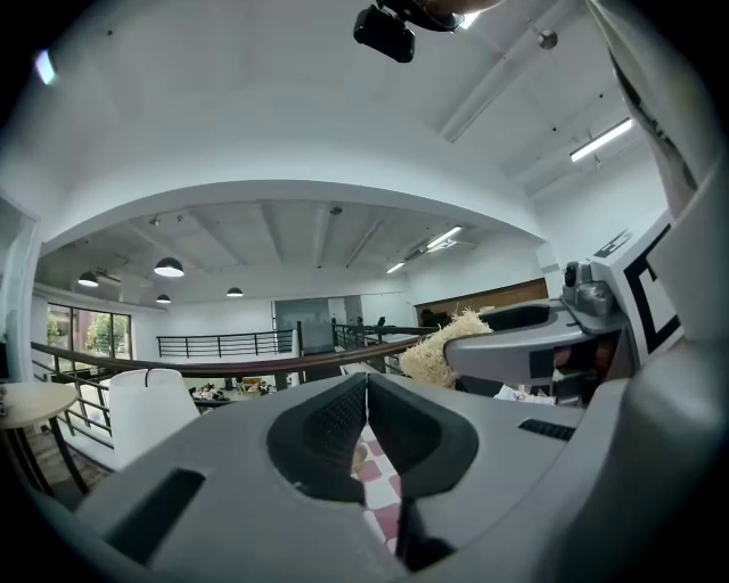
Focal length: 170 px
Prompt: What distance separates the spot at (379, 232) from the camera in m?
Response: Roughly 4.74 m

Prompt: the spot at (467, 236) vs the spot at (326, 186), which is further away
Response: The spot at (467, 236)

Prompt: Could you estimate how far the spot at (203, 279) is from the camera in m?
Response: Roughly 4.96 m

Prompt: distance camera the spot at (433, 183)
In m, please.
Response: Roughly 1.51 m

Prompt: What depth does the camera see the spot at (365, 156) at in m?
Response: Roughly 1.30 m

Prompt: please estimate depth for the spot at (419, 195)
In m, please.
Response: Roughly 1.38 m

